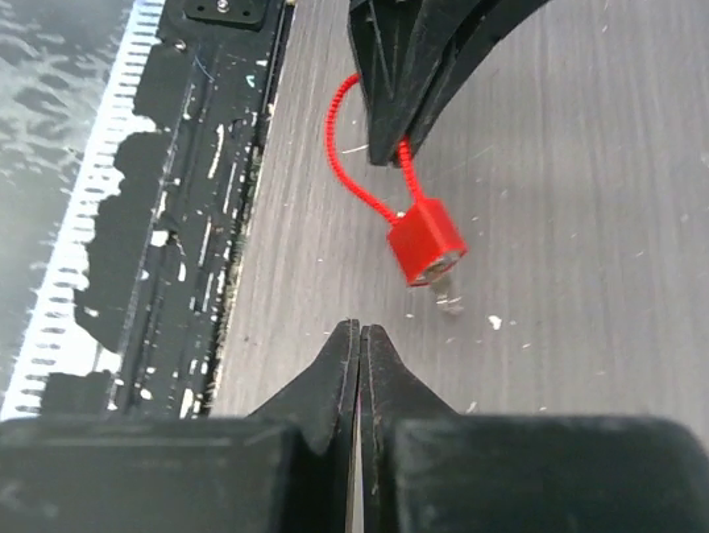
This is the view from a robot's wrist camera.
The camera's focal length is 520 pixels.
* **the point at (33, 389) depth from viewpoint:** 348 mm
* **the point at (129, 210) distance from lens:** 395 mm
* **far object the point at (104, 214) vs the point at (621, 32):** the point at (621, 32)
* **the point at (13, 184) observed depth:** 399 mm
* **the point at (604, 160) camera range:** 425 mm
